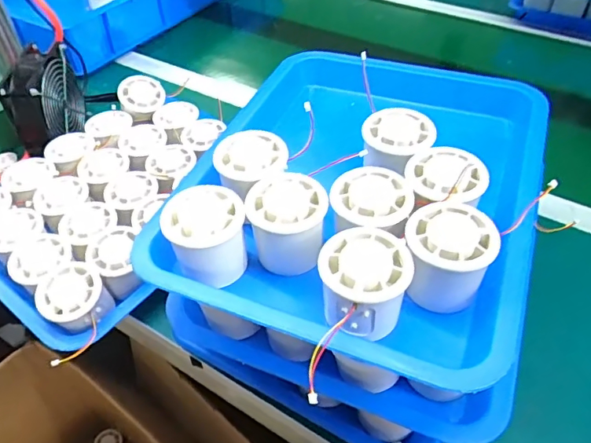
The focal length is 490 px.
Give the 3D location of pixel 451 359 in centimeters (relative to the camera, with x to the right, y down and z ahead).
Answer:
(9.9, 8.8, 31.4)

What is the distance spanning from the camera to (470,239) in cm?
31.1

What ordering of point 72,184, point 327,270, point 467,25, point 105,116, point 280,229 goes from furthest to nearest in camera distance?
1. point 467,25
2. point 105,116
3. point 72,184
4. point 280,229
5. point 327,270

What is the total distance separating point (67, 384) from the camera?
3.066ft

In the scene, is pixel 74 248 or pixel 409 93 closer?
pixel 74 248

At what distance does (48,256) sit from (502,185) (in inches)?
16.52

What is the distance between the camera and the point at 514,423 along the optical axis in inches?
16.40

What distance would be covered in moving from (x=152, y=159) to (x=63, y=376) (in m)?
0.581

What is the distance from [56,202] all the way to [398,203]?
372mm

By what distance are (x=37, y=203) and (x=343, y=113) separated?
33.7 cm

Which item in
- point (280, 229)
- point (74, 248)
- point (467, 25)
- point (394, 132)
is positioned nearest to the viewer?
point (280, 229)

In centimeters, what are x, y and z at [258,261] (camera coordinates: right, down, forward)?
(-2.8, 3.0, 37.4)

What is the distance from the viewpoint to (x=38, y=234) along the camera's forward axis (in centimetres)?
48.8

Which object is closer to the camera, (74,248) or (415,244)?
(415,244)

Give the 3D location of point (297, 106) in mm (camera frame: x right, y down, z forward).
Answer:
(2, -127, 542)

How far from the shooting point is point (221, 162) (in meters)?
0.381

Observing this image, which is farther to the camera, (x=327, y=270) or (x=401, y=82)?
(x=401, y=82)

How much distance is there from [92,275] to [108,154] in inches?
6.99

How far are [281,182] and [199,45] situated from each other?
715mm

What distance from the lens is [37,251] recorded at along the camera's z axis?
1.554 ft

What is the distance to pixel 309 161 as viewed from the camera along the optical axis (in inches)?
21.52

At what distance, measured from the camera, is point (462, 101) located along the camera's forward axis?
0.516 meters

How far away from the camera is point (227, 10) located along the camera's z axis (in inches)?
39.97
